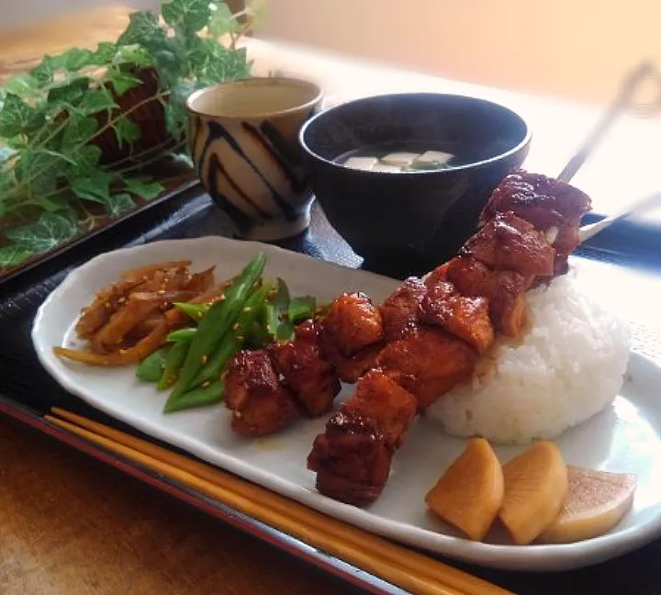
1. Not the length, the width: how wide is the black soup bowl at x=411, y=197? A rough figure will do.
The black soup bowl at x=411, y=197: about 10 cm.
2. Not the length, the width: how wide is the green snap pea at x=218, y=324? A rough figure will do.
The green snap pea at x=218, y=324: about 1 cm.
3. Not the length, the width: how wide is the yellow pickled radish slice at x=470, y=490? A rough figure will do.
The yellow pickled radish slice at x=470, y=490: about 3 cm.
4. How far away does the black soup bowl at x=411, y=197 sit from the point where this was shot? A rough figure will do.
Roughly 54 cm from the viewpoint.
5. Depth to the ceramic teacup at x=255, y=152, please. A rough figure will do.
Looks like 62 cm.
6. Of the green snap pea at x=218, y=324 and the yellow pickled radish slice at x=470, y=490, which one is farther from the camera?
That's the green snap pea.
